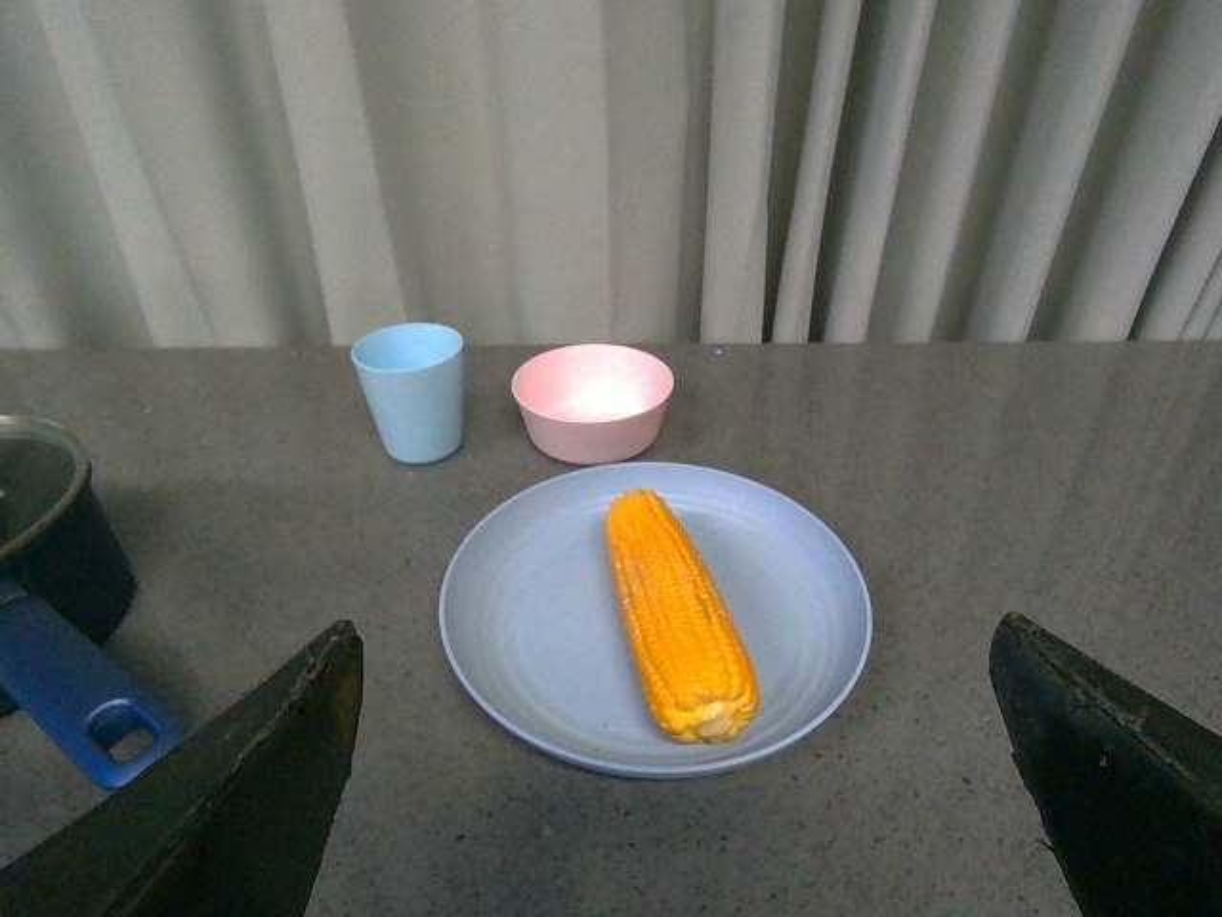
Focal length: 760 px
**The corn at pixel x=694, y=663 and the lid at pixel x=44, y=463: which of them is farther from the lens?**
the lid

